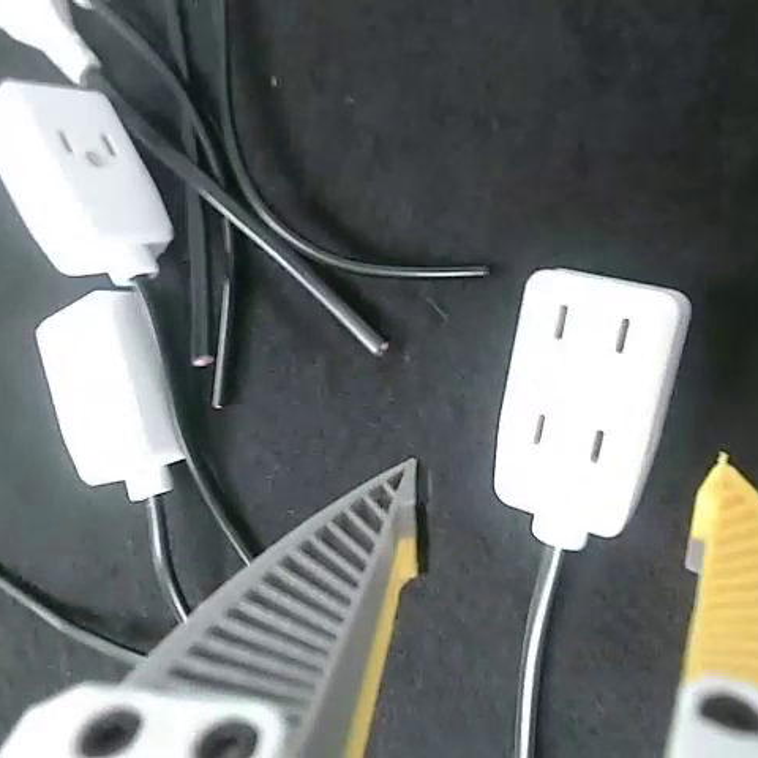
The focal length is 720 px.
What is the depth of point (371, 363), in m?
0.170
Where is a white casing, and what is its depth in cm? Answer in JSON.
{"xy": [95, 346], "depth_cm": 18.2}
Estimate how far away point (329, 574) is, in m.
0.096
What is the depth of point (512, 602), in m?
0.165
